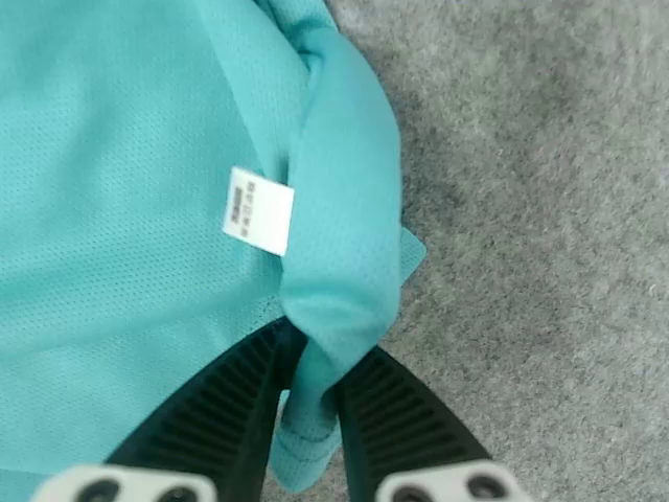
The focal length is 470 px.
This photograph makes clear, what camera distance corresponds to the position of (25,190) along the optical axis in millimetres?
122

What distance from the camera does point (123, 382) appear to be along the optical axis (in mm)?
141

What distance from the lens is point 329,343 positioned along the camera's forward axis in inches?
4.43

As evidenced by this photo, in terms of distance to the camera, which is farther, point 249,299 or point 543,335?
point 543,335

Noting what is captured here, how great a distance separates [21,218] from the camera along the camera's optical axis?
12.3 cm

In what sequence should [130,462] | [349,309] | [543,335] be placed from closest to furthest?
[130,462] → [349,309] → [543,335]

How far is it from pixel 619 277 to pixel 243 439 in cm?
16.8

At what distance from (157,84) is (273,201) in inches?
1.73

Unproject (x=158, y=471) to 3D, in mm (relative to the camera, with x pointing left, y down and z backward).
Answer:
(31, 36, -78)

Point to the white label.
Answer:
(258, 209)

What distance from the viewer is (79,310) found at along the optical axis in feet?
0.424

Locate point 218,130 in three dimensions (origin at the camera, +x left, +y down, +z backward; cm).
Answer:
(3.5, -3.3, -13.0)

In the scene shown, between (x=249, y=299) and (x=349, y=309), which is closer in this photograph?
(x=349, y=309)

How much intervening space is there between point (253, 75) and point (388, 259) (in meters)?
0.059

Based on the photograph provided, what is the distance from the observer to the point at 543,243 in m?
0.177

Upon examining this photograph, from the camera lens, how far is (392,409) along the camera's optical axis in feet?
0.320

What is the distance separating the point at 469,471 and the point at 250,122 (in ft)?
0.322

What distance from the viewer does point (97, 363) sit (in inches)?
5.43
